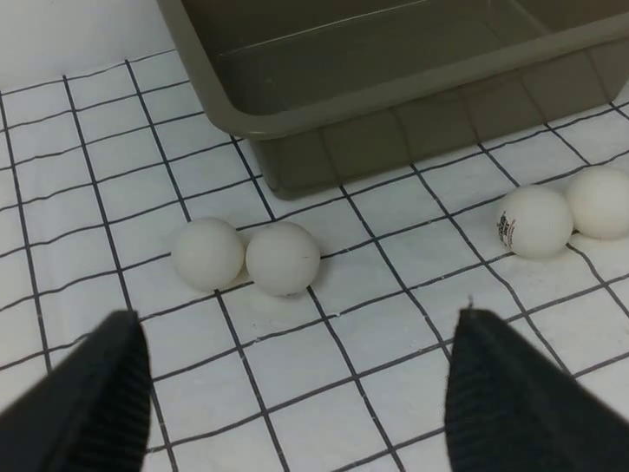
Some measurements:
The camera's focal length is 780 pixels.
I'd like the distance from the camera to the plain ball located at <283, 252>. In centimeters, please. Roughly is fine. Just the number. 42
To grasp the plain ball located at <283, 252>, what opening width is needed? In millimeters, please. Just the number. 40
